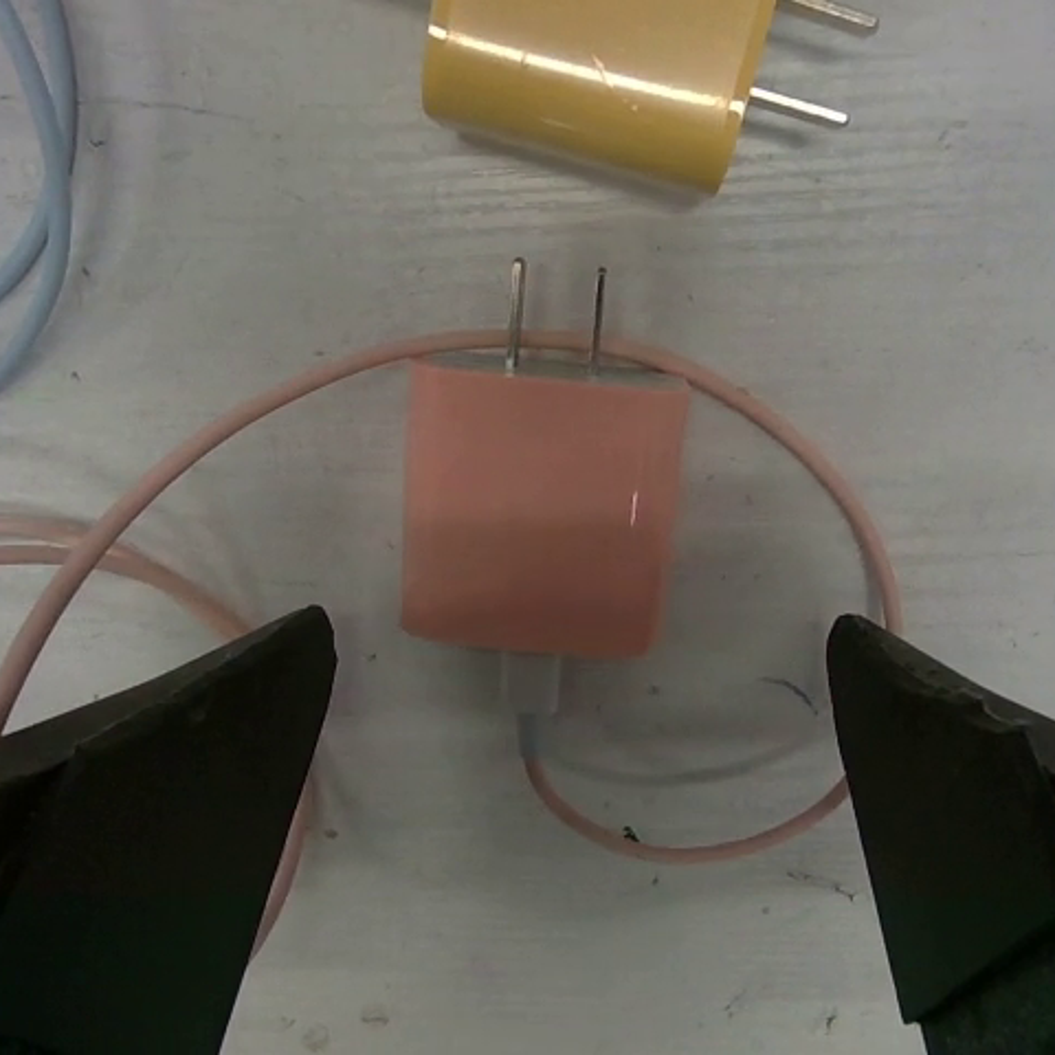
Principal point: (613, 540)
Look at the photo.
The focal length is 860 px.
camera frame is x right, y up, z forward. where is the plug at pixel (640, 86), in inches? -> (0.1, 2.3, 4.3)
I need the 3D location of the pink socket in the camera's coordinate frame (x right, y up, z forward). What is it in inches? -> (-0.4, 0.3, 5.0)
